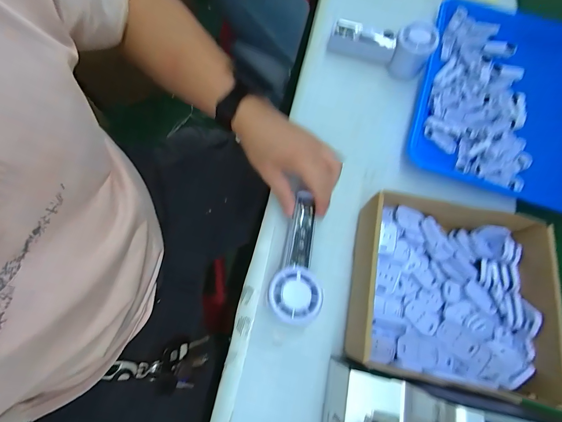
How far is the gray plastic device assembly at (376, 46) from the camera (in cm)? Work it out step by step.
Edge pixels: (327, 45), (435, 48)
True size ≈ 16.7 cm
Apparent size = sqrt((435 - 327)^2 + (48 - 45)^2) = 108 px
Focal length ≈ 300 px
Distance from the camera = focal length * true size / apparent size = 300 * 16.7 / 108 = 46.4 cm
